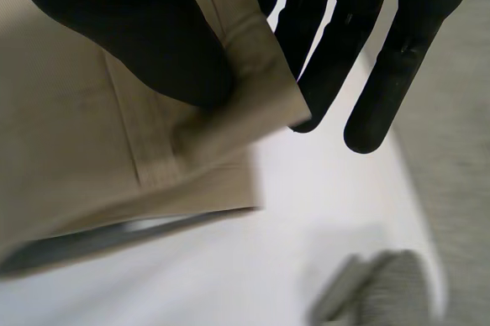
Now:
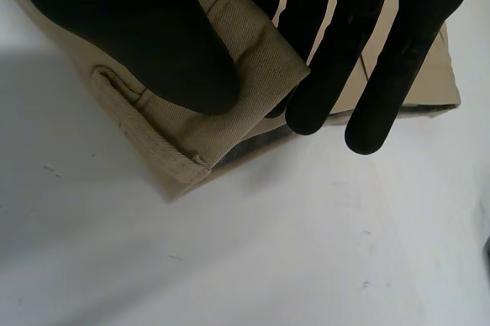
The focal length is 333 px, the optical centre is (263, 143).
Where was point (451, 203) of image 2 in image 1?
[268, 274]
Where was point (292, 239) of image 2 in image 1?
out of view
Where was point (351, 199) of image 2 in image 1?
[116, 297]
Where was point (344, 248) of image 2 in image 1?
out of view
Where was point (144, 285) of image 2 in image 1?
out of view
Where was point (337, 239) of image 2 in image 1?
out of view
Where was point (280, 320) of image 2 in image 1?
out of view
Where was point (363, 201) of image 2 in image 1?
[135, 295]
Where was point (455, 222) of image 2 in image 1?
[270, 293]
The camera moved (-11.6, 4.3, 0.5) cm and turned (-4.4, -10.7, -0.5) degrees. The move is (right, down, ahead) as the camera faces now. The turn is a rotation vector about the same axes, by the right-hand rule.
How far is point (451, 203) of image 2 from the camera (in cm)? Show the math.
Match in image 1: (268, 274)
Lens distortion: small
With the camera's turn undone = (268, 274) rotated by (4.4, 10.7, 0.5) degrees = (329, 248)
Shift in x = 329 - 451 = -122 px
Pixels from centre = 329 - 263 = 66 px
Depth = (focal length * move right - pixels from centre * move ahead) / shift = (333 * (-11.6) - 66 * 0.5) / (-122) = (-3862.8 - 33) / (-122) = -3895.8 / (-122) = 31.9 cm
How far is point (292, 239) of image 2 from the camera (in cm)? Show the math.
Match in image 1: out of view, so can't triangulate
Depth by eye: about 19.3 cm
